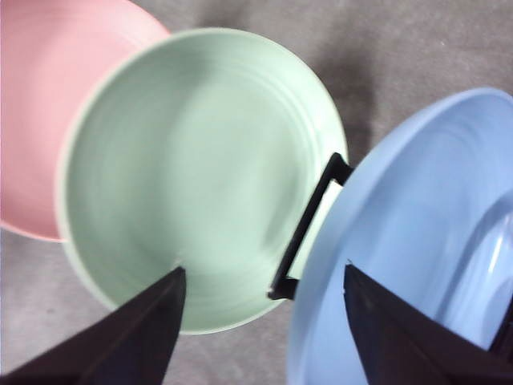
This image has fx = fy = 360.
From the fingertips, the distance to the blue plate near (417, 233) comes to 9.6 centimeters.
